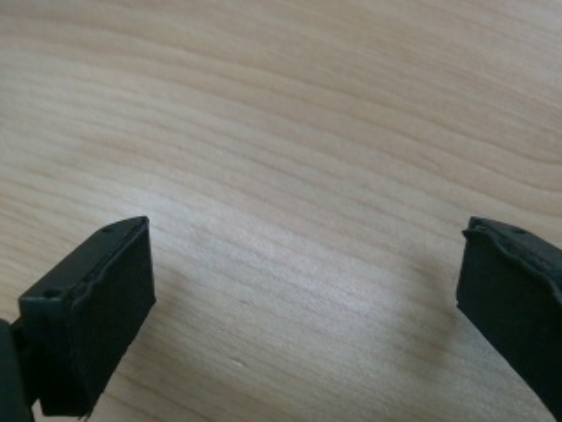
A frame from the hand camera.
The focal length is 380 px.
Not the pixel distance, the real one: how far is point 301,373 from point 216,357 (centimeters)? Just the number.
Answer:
2.2
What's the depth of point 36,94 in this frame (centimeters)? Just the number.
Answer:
12.9
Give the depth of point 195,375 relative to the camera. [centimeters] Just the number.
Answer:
9.8
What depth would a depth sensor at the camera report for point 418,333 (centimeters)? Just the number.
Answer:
10.3
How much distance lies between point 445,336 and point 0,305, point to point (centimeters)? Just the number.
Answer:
12.2
